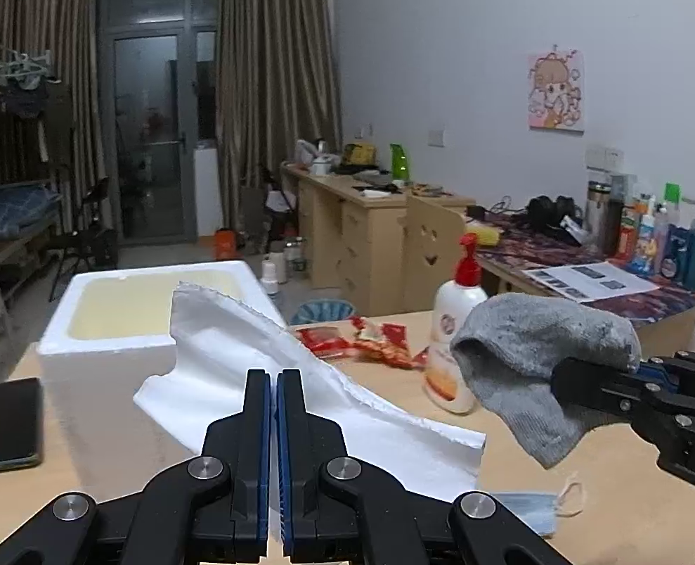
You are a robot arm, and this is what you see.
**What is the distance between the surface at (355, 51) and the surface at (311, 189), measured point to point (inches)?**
54.4

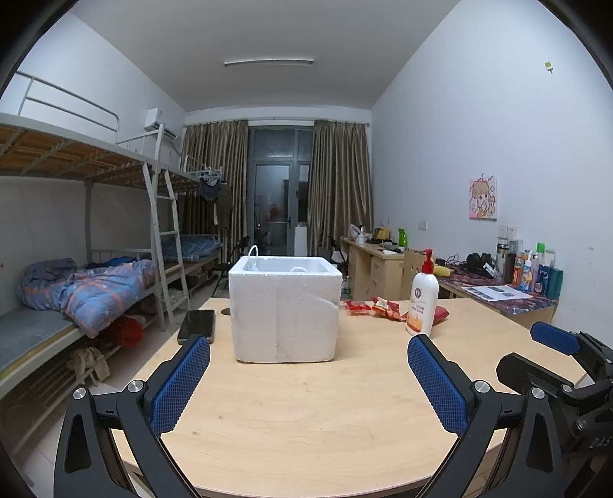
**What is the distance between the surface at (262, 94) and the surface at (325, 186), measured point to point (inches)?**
76.6

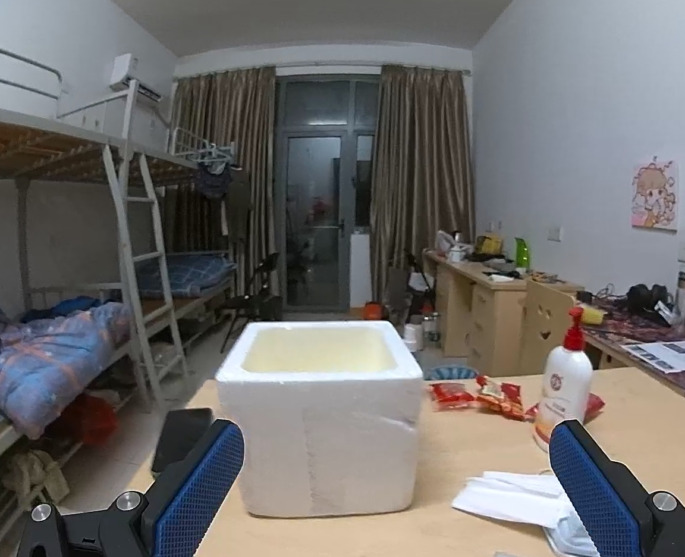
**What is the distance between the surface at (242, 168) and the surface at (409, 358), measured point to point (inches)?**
146.5

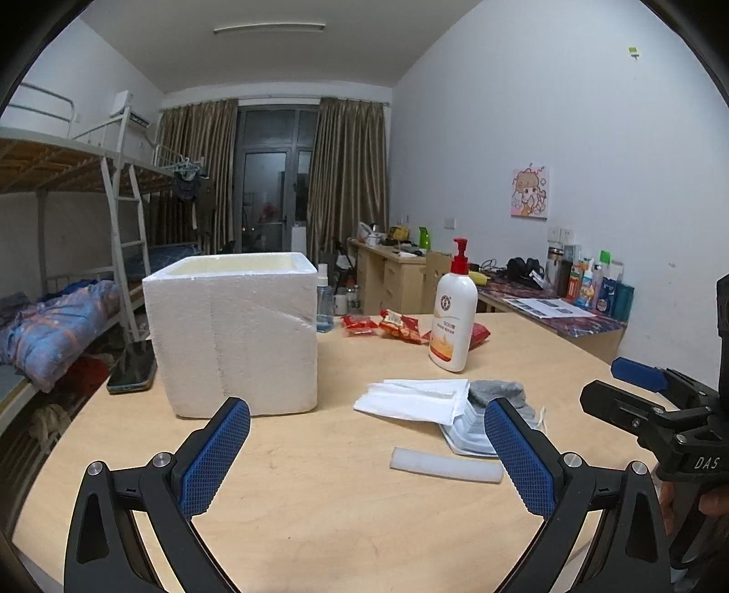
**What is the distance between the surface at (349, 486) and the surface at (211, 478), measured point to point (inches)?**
6.8

